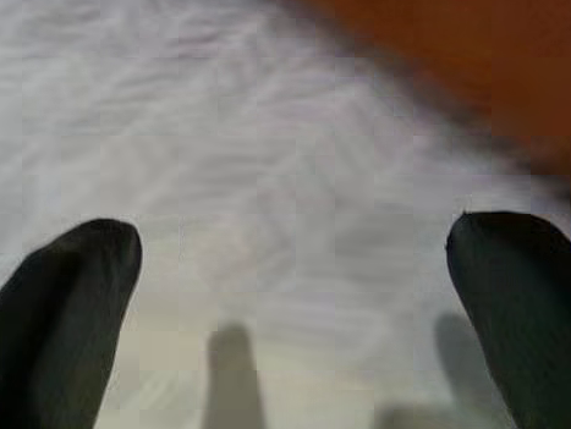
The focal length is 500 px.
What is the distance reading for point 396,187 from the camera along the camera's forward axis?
17.7 centimetres

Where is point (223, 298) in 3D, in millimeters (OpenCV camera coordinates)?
(-20, 28, 164)

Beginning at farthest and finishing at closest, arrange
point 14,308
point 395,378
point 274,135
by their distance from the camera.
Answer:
1. point 274,135
2. point 395,378
3. point 14,308

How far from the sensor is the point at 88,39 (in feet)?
0.747

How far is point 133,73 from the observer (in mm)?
214

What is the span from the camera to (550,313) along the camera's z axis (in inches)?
2.79

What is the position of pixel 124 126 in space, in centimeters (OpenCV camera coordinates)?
(-6.7, -3.7, 20.2)

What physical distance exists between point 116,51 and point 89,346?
0.181 m

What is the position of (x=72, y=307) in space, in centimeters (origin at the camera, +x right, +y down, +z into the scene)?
(-3.0, 1.3, 6.9)

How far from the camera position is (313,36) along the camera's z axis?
0.211m

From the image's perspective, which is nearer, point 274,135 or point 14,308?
point 14,308

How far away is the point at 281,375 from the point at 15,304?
10.1 centimetres

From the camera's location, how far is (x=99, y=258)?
82 millimetres

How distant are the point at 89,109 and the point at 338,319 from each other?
0.450ft

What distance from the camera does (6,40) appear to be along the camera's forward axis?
23.5 centimetres

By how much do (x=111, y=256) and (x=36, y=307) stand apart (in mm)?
23

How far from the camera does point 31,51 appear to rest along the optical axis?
0.229 m

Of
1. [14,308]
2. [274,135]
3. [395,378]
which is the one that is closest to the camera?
[14,308]

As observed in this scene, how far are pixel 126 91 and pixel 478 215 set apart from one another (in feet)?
0.546

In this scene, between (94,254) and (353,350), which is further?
(353,350)

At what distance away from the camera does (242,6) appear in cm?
22.5

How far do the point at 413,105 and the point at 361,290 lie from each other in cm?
7.7

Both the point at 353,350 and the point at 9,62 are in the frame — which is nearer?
the point at 353,350
